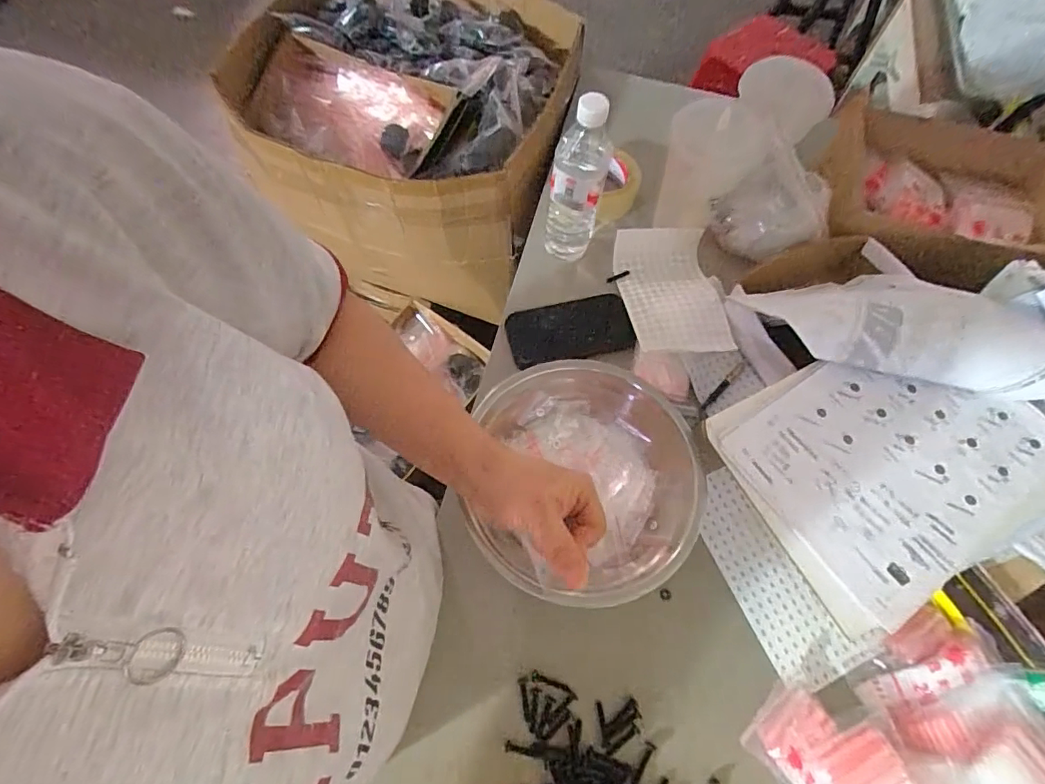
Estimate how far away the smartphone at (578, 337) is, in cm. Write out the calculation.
Edge pixels: (508, 343), (629, 319)
Physical size parallel to the image plane ≈ 16.5 cm
Apparent size = √((629 - 508)² + (343 - 319)²) = 123 px
Focal length ≈ 500 px
Distance from the camera = focal length × physical size / apparent size = 500 × 16.5 / 123 = 67.1 cm
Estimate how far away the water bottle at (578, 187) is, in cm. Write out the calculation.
Edge pixels: (598, 92), (558, 258)
Physical size parallel to the image plane ≈ 21.3 cm
Apparent size = √((598 - 558)² + (258 - 92)²) = 171 px
Distance from the camera = focal length × physical size / apparent size = 500 × 21.3 / 171 = 62.3 cm
